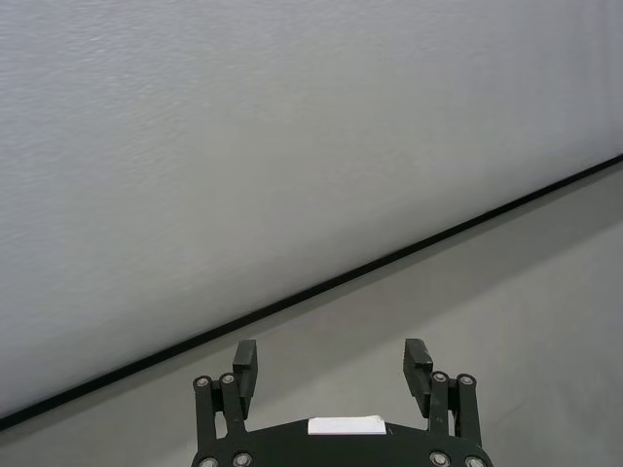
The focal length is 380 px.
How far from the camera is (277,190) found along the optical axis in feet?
1.543

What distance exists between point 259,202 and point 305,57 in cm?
17.7

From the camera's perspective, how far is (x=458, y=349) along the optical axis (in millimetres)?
565

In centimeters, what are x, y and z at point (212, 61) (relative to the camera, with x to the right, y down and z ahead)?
(-10.3, -19.2, 41.5)

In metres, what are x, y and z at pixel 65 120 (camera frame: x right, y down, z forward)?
(-0.240, -0.117, 0.376)

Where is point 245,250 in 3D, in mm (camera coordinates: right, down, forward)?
(-77, 17, 484)

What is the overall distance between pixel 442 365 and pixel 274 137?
16.09 inches

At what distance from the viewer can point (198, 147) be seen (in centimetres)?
43.8

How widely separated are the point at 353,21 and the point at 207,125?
0.682 feet

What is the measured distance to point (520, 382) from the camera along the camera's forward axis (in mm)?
578

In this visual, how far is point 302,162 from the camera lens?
1.530 feet

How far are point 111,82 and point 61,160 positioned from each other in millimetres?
94

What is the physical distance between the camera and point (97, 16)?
36.4cm

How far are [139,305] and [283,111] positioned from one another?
294 mm

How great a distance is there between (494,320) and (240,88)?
0.480m

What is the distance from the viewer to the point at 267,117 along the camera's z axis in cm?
44.8

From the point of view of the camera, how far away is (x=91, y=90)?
37.9 centimetres

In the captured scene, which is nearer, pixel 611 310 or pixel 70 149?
pixel 70 149

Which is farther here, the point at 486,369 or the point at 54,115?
the point at 486,369

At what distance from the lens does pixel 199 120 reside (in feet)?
1.408

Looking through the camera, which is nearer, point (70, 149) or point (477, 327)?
point (70, 149)
